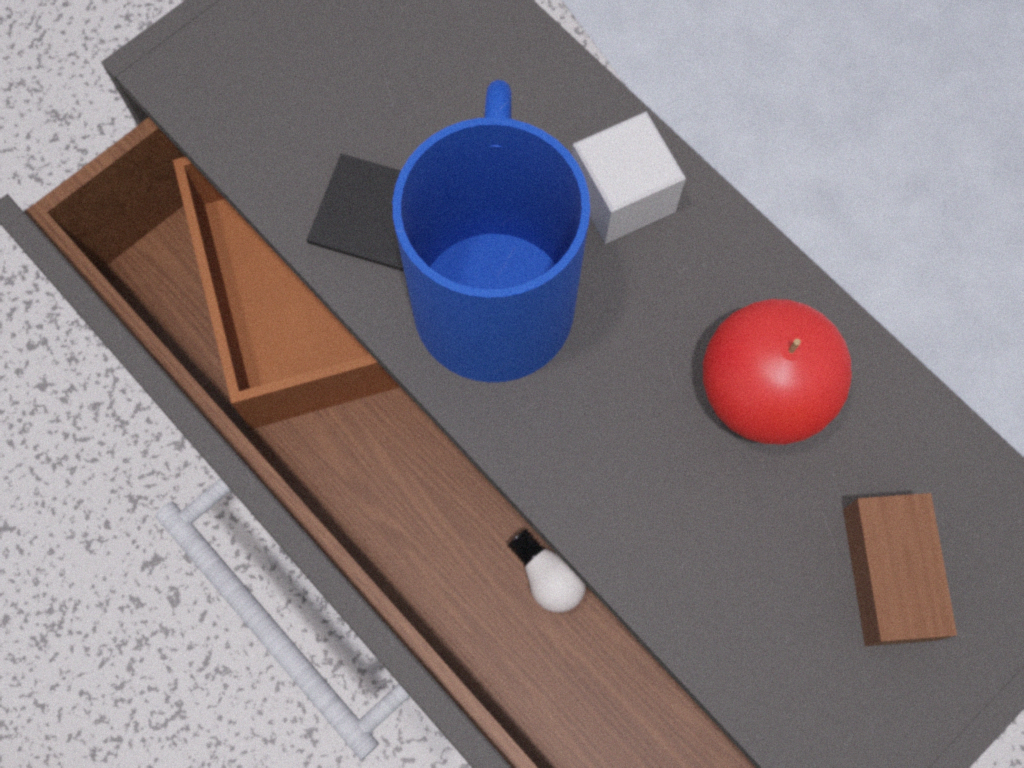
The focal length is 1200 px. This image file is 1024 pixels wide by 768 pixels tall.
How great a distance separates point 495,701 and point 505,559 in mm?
70

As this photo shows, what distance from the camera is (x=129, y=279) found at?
65.4 cm

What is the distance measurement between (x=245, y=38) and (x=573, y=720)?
0.365m

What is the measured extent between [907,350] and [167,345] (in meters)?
0.376

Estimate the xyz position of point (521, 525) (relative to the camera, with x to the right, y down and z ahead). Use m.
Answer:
(0.005, 0.072, 0.615)

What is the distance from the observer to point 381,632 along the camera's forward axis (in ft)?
1.663

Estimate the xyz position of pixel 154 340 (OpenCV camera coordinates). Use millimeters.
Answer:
(-167, -20, 563)

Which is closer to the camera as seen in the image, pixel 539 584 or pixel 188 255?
pixel 539 584

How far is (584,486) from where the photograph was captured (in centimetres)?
51.2

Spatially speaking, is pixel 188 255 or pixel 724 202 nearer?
pixel 724 202

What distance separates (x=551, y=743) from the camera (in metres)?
0.584

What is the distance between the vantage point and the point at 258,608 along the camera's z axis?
55.2cm

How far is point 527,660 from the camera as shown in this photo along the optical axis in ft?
1.953

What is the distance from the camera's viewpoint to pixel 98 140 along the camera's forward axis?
817 mm

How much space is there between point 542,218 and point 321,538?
17.2 cm

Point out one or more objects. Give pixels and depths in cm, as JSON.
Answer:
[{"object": "bulb", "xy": [548, 575], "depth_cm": 58.2}, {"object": "block", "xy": [898, 570], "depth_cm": 48.0}]

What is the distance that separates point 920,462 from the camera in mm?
516

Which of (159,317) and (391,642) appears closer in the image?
(391,642)
